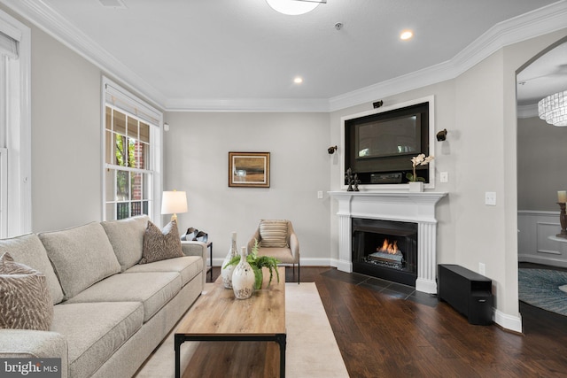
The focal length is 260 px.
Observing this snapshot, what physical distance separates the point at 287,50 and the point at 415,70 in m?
1.68

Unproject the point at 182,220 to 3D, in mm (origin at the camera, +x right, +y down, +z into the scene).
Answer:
(-1665, 524, 4285)

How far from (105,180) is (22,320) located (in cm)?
212

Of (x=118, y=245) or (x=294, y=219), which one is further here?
(x=294, y=219)

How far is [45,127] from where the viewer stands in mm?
2182

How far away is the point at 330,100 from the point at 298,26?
194cm

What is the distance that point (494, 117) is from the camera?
97.3 inches

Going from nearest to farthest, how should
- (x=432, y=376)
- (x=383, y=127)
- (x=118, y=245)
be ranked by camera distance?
(x=432, y=376) < (x=118, y=245) < (x=383, y=127)

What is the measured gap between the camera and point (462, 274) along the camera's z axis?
8.50 feet

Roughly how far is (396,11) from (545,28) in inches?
49.9

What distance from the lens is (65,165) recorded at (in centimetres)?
238

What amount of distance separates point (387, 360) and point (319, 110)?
3.46 meters

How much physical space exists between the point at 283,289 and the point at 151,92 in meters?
3.29

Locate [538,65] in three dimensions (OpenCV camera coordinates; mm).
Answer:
(2979, -1440, 3053)

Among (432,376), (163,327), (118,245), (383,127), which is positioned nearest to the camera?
(432,376)

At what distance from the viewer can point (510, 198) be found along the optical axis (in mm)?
2340

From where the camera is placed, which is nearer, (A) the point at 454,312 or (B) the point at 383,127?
(A) the point at 454,312

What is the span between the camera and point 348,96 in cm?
396

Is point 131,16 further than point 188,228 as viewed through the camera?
No

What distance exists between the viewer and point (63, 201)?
92.8 inches

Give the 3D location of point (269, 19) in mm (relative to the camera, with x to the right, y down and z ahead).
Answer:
(-118, -1461, 2242)

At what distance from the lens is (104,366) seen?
1394mm

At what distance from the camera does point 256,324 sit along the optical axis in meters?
1.58
